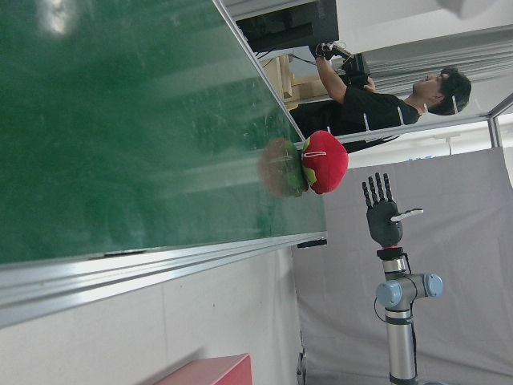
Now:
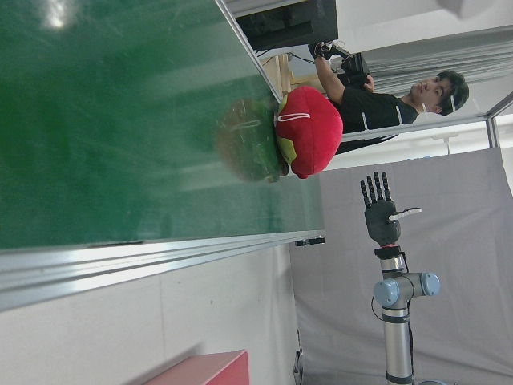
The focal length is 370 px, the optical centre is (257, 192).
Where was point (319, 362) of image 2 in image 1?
[322, 363]
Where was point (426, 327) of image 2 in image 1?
[429, 328]
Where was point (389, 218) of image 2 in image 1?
[391, 219]
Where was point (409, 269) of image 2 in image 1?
[412, 270]
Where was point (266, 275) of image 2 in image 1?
[268, 277]
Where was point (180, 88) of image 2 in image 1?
[181, 94]
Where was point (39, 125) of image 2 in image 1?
[38, 136]
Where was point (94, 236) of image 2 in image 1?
[95, 247]
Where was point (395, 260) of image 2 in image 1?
[398, 261]
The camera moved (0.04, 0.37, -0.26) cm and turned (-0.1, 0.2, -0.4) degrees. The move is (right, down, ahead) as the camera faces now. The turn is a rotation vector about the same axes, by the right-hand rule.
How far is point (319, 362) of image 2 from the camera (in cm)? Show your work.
Match in image 1: (322, 363)
Lens distortion: small
Without the rotation = (322, 363) rotated by (0.1, -0.2, 0.4) degrees = (319, 363)
Parallax in y = 363 - 362 = 1 px, too small to triangulate
Depth ≈ 165.6 cm
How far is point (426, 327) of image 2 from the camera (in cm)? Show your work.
Match in image 1: (429, 328)
Lens distortion: small
Without the rotation = (429, 328) rotated by (0.1, -0.2, 0.4) degrees = (426, 328)
Parallax in y = 328 - 327 = 1 px, too small to triangulate
Depth ≈ 149.7 cm
